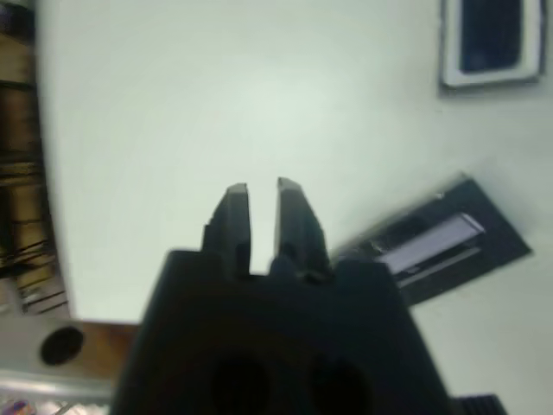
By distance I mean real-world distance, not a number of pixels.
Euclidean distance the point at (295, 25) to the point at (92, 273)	0.454 m.
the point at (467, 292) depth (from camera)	0.185 m.
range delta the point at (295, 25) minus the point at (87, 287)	-0.231 m.
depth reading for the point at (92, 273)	0.421 m.
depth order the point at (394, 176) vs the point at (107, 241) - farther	The point at (107, 241).
